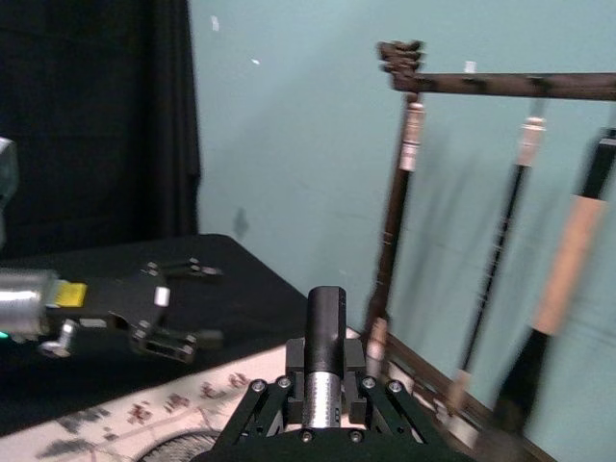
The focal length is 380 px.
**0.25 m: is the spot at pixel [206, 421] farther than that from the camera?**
yes

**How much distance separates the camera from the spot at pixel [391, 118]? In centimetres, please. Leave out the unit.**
45.1

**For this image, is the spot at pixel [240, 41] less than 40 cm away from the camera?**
no

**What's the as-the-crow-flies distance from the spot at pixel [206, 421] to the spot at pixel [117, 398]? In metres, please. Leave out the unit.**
0.098

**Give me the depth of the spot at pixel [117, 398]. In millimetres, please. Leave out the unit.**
394

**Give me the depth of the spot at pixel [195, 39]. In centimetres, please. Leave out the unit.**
86.1

